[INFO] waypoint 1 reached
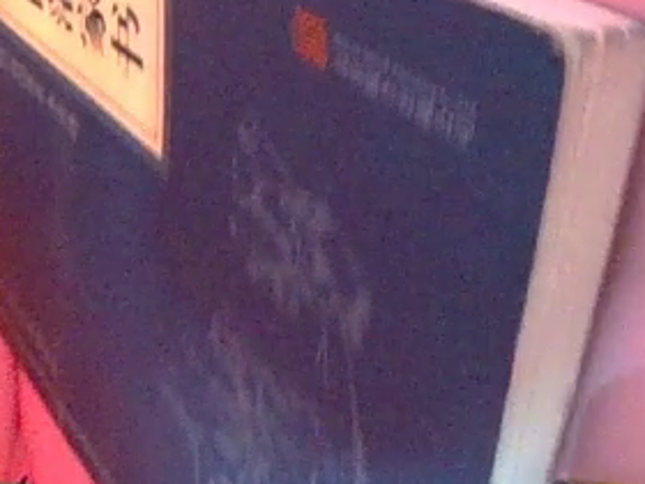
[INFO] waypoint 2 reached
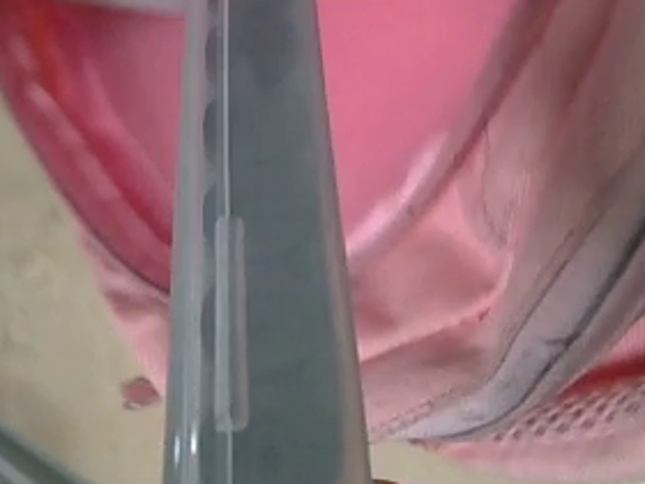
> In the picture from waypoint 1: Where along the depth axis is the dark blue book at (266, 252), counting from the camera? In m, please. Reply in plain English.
It's about 0.105 metres away.
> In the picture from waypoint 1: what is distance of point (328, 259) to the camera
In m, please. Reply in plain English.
It's 0.095 metres away.
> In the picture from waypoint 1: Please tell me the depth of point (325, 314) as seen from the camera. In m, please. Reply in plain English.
Somewhere near 0.098 metres.
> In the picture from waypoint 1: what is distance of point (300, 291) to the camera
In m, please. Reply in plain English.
Estimated at 0.101 metres.
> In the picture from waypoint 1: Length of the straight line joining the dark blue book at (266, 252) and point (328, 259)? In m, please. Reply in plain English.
My estimate is 0.012 metres.
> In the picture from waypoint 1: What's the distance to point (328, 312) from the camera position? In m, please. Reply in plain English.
The depth is 0.097 metres.
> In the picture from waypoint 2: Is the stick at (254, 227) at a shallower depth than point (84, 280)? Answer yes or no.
Yes.
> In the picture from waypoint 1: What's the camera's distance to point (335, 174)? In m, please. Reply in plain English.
The depth is 0.092 metres.
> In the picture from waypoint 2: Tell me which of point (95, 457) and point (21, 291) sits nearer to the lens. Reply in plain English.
That would be point (95, 457).
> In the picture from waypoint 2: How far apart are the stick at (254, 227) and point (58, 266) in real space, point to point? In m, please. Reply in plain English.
Around 0.473 metres, point to point.
